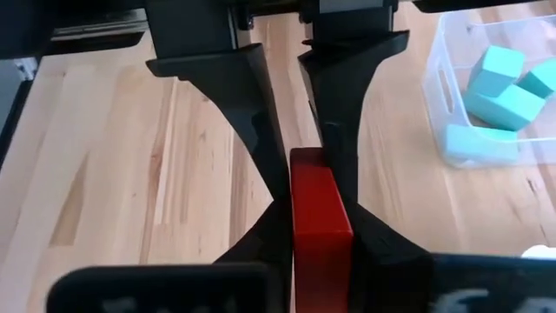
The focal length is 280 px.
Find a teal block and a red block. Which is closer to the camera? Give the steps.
Teal block: pixel (478, 143), depth ≈ 25.8 cm
Red block: pixel (323, 234), depth ≈ 7.1 cm
Comparison: 7.1 < 25.8
Closer to the camera: red block
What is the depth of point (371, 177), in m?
0.29
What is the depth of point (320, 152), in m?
0.13
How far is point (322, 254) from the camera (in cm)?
7.2
